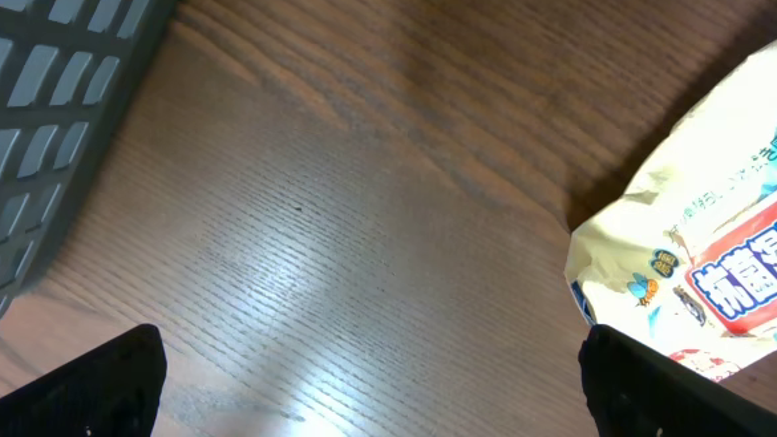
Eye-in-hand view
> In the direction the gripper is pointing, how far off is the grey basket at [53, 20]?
About 9.3 cm.
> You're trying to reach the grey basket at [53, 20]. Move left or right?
Left.
